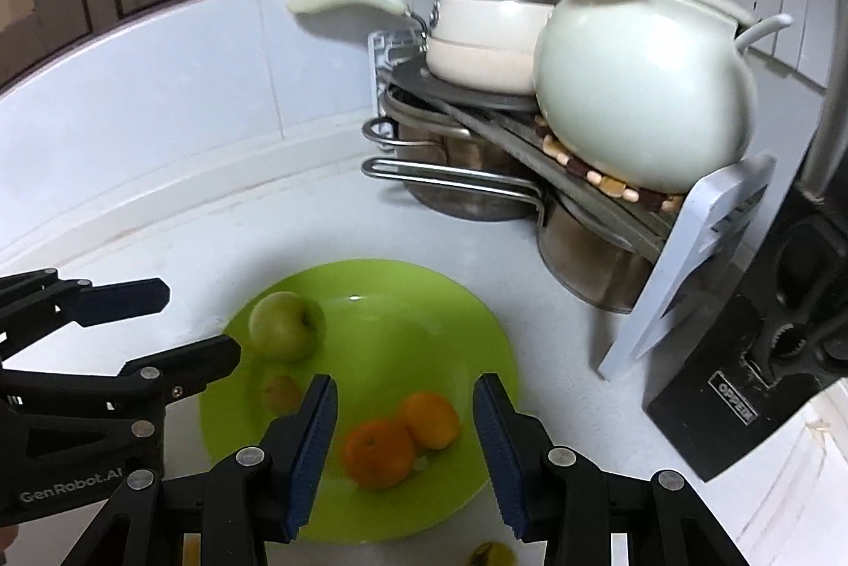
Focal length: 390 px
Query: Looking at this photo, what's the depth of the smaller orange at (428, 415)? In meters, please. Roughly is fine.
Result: 0.21 m
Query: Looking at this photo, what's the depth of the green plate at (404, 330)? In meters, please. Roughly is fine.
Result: 0.29 m
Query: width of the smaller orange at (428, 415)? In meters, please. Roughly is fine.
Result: 0.03 m
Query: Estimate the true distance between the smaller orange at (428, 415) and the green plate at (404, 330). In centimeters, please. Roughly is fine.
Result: 9 cm
